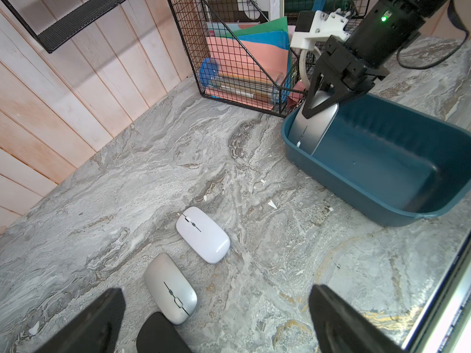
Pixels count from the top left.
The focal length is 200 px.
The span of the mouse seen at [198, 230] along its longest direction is 0.11 m.
